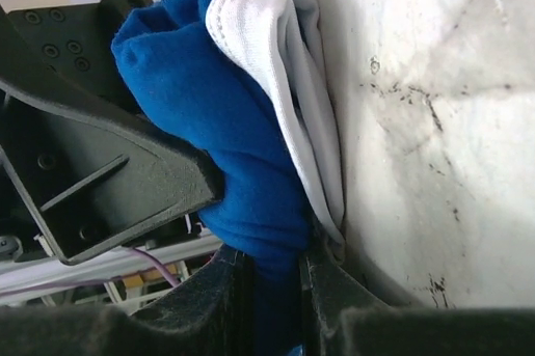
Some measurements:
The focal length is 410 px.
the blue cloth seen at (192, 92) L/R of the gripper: left
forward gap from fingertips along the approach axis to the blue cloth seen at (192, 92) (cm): 0.7
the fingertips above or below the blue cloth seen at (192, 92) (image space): below
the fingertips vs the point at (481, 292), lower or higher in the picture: higher
